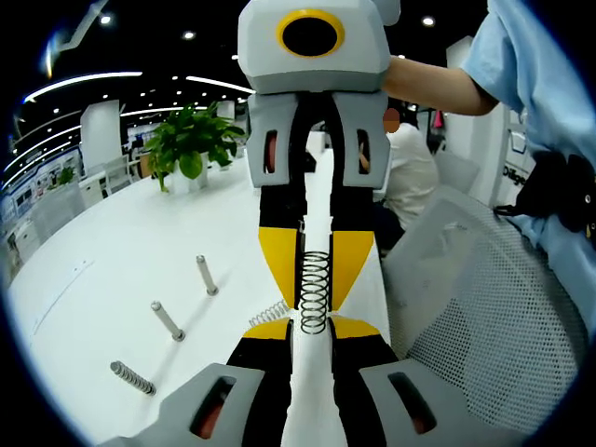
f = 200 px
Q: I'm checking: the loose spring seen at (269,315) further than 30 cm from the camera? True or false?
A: false
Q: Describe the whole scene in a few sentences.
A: Gripper fingers with yellow and black parts are seen over a white table, with a coiled metal spring between the yellow tips. Another spring and several metal pegs are on the table. Behind them are a leafy green plant, a mesh-backed chair and people in a brightly lit indoor space.
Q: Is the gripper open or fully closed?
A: It is partly open, with a gap between its fingers.
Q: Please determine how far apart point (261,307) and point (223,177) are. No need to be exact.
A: 67 cm
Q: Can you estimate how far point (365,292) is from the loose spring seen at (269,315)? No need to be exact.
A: 13 cm
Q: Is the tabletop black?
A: No, the tabletop is white.
